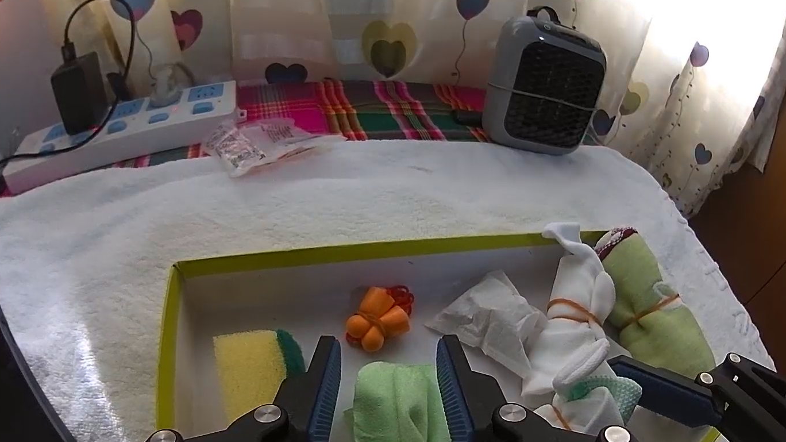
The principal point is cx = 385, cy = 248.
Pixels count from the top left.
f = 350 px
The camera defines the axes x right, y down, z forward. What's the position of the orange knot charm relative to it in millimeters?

(-2, 27, 152)

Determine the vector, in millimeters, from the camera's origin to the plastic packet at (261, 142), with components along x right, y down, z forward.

(-91, -81, 238)

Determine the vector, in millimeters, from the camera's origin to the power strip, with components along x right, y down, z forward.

(-203, -103, 227)

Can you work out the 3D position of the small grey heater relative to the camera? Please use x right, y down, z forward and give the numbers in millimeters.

(144, -164, 260)

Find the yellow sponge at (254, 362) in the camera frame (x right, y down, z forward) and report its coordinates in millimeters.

(-45, 37, 111)

